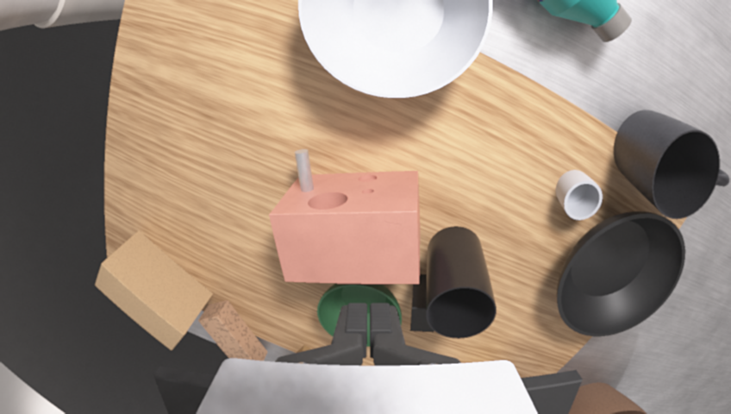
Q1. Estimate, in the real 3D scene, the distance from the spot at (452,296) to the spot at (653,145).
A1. 20.7 centimeters

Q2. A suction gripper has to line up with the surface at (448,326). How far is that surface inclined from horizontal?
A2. 90°

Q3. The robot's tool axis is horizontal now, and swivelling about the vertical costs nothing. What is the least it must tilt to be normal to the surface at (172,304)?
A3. 0°

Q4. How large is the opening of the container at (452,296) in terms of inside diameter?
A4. 5.0 centimeters

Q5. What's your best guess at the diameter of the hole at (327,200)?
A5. 2.9 centimeters

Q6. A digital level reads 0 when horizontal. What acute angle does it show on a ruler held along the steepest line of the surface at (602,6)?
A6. 37°

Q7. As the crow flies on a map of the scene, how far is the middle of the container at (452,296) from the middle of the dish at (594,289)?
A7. 16.5 centimeters

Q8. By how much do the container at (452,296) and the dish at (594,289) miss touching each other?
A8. 6.8 centimeters

